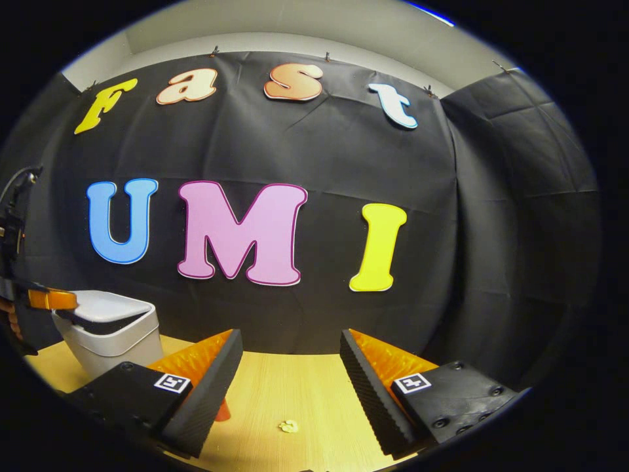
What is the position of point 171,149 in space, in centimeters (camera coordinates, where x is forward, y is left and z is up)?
(46.7, 41.1, 30.1)

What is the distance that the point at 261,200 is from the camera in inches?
20.86

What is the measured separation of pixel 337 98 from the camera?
1.905 ft

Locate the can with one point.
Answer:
(223, 412)

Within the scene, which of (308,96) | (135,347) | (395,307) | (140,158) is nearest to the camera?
(135,347)

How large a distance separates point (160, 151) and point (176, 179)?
137 millimetres

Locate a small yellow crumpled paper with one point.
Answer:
(289, 426)

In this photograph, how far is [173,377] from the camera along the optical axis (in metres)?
0.05

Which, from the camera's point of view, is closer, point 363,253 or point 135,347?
point 135,347

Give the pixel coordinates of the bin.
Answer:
(115,344)

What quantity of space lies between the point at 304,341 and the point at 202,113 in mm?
909

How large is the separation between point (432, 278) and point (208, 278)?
2.534 ft

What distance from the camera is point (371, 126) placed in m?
0.61

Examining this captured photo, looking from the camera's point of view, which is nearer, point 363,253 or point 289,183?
point 289,183

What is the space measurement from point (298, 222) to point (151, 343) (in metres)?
0.49

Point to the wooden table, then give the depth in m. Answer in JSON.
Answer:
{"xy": [282, 387], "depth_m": 0.421}

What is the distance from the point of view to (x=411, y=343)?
0.70 meters

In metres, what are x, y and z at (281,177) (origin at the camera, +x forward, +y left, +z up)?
(0.543, 0.086, 0.181)

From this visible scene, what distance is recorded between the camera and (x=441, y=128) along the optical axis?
2.302 ft

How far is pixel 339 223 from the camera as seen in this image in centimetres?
58.6

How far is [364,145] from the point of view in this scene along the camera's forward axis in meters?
0.60
